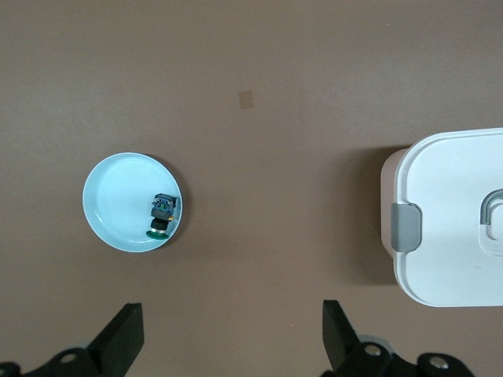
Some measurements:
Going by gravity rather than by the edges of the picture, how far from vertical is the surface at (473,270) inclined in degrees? Approx. 87°
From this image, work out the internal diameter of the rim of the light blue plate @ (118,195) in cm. Approx. 18 cm
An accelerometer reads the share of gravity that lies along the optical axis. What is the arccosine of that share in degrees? Approx. 9°
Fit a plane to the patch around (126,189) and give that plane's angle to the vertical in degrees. Approx. 88°
